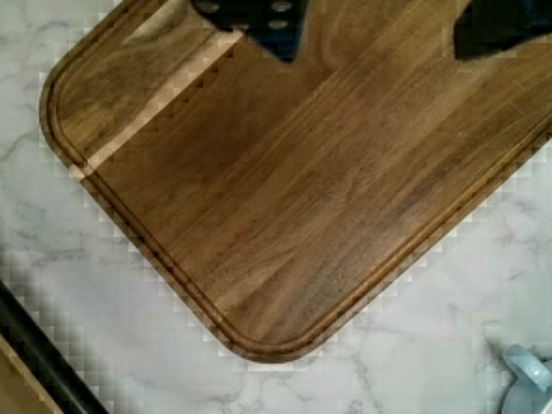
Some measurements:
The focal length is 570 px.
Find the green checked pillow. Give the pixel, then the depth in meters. I'd need a view that shows the green checked pillow, and this one doesn't.
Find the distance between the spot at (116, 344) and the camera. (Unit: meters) 0.462 m
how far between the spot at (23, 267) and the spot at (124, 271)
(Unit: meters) 0.085 m
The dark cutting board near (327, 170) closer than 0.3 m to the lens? no
